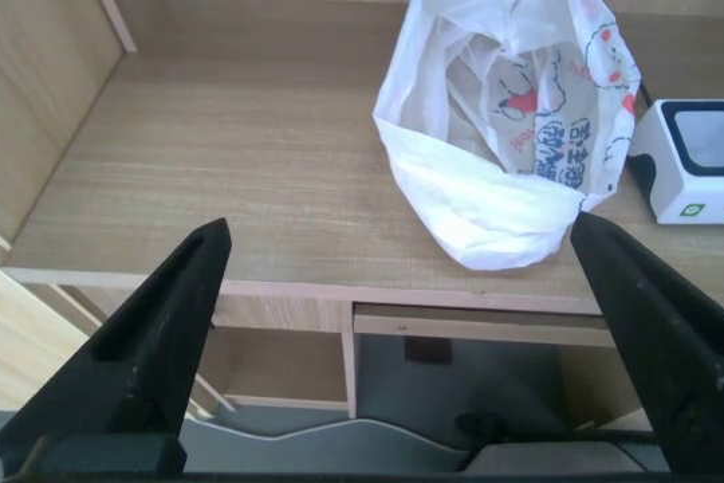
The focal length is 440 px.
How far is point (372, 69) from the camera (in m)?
0.547
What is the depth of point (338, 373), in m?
0.915
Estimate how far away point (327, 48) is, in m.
0.568
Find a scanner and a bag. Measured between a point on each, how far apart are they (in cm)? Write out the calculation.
Scanner: at (707, 158), depth: about 39.7 cm
Bag: at (506, 136), depth: about 47.3 cm
Difference in the image plane: about 16.5 cm
Depth difference = 47.3 - 39.7 = 7.6 cm
Distance = sqrt(difference in the image plane^2 + depth difference^2) = sqrt(16.5^2 + 7.6^2) = 18.2 cm
